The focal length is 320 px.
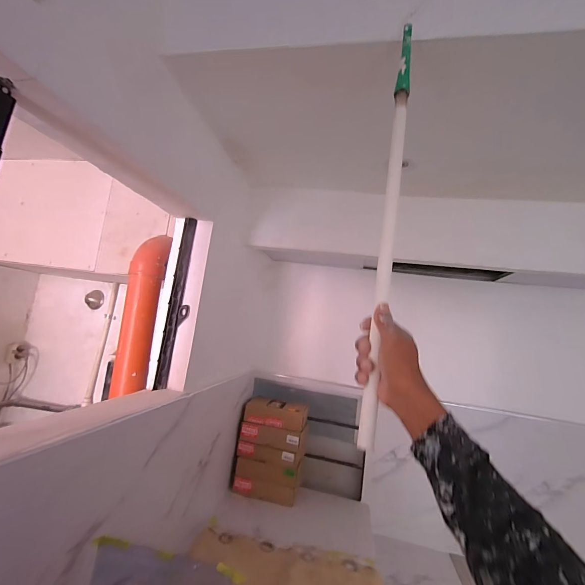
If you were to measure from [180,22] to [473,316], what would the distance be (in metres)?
1.822

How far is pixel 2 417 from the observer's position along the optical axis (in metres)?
1.939

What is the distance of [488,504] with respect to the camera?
0.296 metres

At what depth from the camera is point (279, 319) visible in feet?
5.404

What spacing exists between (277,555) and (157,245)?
112.7 centimetres

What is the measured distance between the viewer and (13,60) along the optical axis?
1.455 feet

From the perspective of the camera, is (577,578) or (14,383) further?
(14,383)

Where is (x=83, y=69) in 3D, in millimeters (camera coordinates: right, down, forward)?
(-376, -400, 556)

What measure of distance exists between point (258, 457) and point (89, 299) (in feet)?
4.744

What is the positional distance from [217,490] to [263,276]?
945mm

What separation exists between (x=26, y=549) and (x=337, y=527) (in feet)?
3.913

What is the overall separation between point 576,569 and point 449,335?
175.9 centimetres

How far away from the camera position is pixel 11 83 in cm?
49.0

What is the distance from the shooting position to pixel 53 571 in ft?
1.839

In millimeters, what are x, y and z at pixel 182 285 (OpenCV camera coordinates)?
(-365, -23, 1042)

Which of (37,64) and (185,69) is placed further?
(185,69)

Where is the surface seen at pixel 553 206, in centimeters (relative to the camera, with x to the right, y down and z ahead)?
(121.0, -40.3, 148.2)

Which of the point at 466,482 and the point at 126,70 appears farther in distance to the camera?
the point at 126,70

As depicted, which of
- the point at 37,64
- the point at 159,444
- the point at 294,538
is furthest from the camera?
the point at 294,538

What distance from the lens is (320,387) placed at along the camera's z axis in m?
1.628

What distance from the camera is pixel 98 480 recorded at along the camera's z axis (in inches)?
25.39

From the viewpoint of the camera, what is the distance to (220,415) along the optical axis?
4.129ft

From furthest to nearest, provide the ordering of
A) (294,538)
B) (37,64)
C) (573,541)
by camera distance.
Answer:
1. (573,541)
2. (294,538)
3. (37,64)
